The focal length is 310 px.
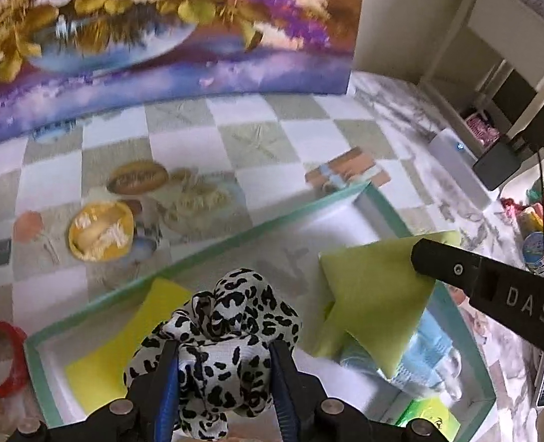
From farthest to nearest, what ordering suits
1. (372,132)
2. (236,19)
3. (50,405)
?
(372,132) > (236,19) > (50,405)

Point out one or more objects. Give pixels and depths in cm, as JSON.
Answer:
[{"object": "leopard-print scrunchie", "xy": [223, 327], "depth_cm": 11.2}, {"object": "tray", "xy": [123, 297], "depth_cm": 17.2}, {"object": "lime-green cloth", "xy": [374, 297], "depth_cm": 17.5}, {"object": "yellow sponge", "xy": [123, 342], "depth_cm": 14.6}, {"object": "pale blue cloth", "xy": [429, 353], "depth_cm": 18.6}, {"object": "counter", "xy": [264, 126], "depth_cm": 30.6}]

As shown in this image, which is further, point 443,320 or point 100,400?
point 443,320

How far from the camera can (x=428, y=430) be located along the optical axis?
0.061m

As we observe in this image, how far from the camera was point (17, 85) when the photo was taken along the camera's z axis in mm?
208

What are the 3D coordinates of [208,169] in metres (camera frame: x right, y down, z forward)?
(-0.053, -0.045, 0.260)

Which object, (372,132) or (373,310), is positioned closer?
(373,310)

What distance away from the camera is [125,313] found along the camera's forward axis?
178mm

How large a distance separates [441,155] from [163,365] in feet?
1.329

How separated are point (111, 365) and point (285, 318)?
101 mm

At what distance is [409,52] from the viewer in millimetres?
462

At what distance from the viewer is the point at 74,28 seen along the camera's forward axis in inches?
8.09

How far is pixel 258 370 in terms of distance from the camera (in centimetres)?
10.1

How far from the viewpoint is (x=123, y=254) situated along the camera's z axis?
0.191m

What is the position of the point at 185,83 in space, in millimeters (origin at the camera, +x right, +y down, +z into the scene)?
(-85, -150, 297)

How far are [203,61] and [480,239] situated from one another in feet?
1.217

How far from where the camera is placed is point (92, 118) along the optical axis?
271mm

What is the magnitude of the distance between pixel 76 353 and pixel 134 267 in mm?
75
